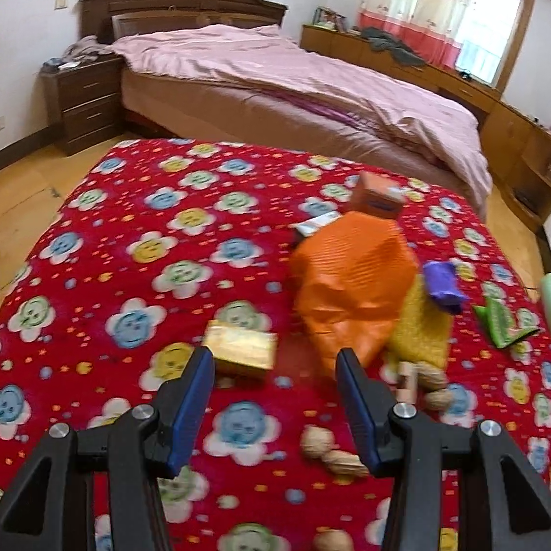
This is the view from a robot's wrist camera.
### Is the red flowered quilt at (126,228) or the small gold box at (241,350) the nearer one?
The small gold box is closer to the camera.

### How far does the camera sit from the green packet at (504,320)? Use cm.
Somewhere near 24.4 centimetres.

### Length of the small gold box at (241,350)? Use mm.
Approximately 44 millimetres.

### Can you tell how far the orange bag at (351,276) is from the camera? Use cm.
About 19.4 centimetres.

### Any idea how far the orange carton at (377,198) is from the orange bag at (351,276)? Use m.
My estimate is 0.114 metres.

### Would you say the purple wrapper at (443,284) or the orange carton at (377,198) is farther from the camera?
The orange carton is the farther one.

